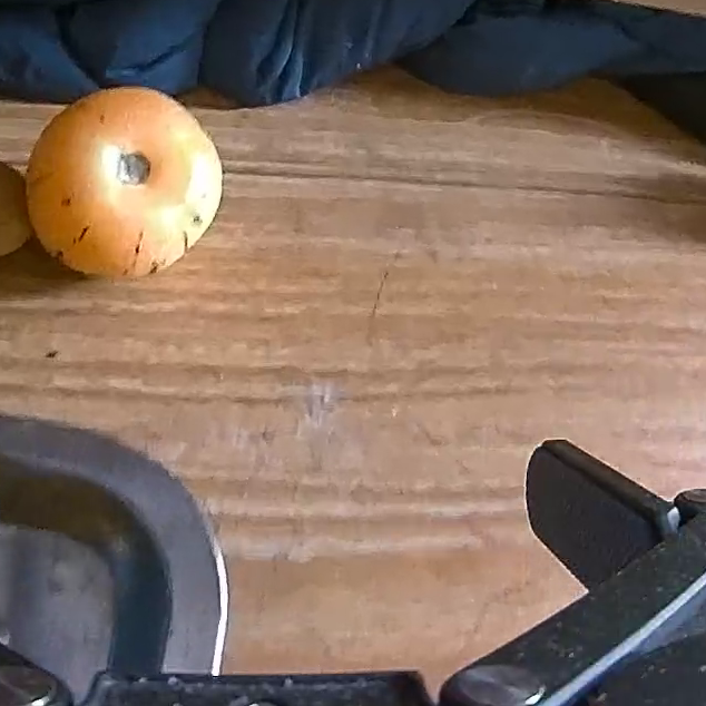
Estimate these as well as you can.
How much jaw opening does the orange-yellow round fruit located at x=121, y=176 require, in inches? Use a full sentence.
The orange-yellow round fruit located at x=121, y=176 measures 1.9 in across.
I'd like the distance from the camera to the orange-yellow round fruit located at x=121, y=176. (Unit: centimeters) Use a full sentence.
The depth of the orange-yellow round fruit located at x=121, y=176 is 19.2 cm.
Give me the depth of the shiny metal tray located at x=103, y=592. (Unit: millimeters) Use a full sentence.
The shiny metal tray located at x=103, y=592 sits 165 mm from the camera.
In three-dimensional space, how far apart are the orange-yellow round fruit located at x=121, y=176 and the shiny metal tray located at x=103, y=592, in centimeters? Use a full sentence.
The orange-yellow round fruit located at x=121, y=176 and the shiny metal tray located at x=103, y=592 sit about 9.4 cm from each other.
